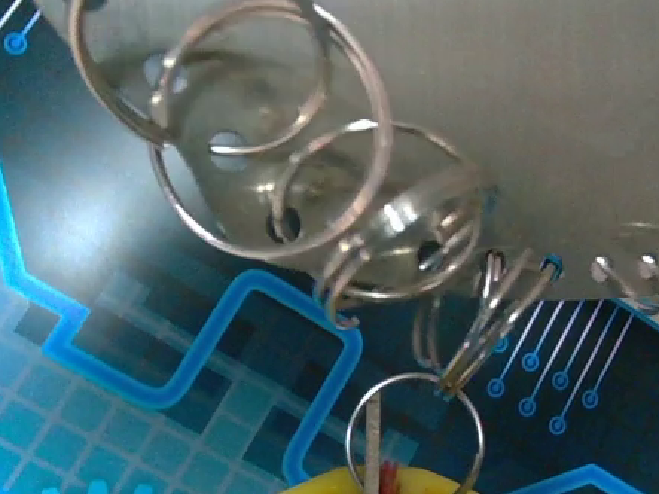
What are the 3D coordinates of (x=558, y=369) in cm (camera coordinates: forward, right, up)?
(54.0, 22.2, -11.9)

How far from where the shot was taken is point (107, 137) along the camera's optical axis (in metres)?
0.514

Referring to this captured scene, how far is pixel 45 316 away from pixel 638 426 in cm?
55.7

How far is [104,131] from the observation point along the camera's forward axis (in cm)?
51.4

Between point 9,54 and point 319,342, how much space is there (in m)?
0.356

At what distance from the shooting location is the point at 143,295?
500 mm

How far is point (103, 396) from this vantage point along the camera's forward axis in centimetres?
48.4

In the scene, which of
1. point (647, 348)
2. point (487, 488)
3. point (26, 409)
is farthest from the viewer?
point (647, 348)

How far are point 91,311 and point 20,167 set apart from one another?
13.3 cm

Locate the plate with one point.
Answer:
(566, 78)

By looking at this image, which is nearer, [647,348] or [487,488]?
[487,488]

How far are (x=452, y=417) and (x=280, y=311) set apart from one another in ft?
0.611

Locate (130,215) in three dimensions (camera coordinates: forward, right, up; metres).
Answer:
(0.507, -0.169, 0.026)

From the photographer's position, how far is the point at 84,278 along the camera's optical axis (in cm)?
49.5

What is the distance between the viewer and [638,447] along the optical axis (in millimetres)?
541

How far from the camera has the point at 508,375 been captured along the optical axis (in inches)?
20.98

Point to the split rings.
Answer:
(231,107)

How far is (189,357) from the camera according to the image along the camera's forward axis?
0.497m

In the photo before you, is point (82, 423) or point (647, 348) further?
point (647, 348)
